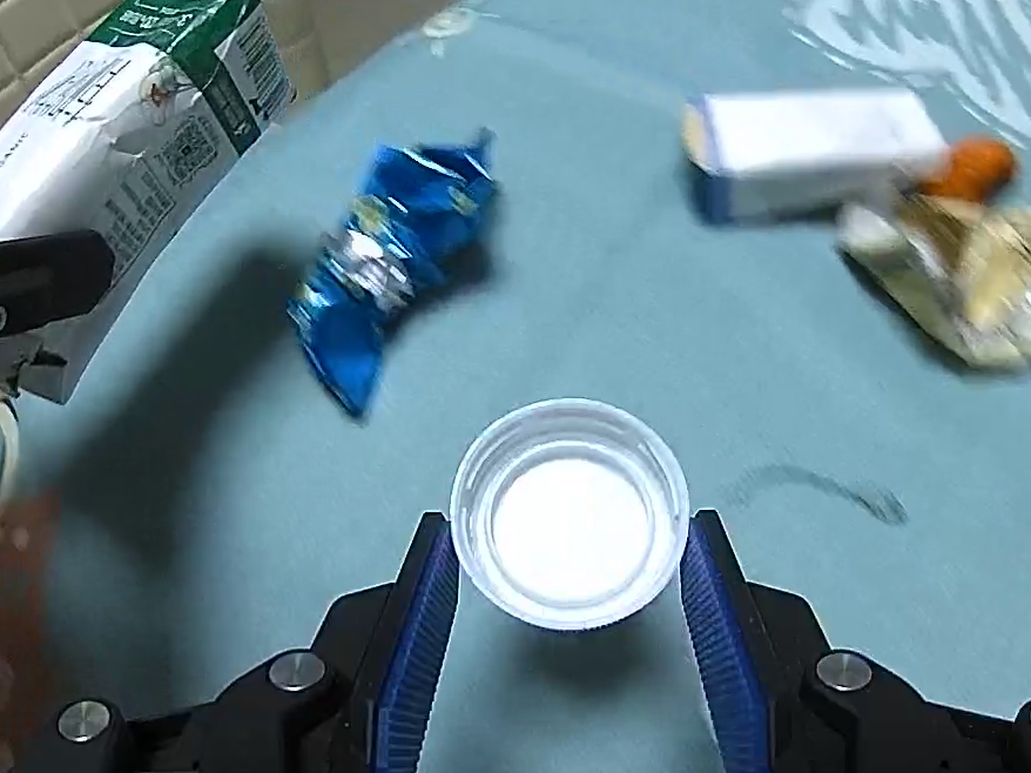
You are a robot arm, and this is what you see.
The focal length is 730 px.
Query: If the photo is cropped starting at the upper edge, would the white round plastic lid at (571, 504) be removed before the blue wrapper?
Result: no
Query: Is `depth(the white round plastic lid) - depth(the blue wrapper)` negative or positive?
Result: negative
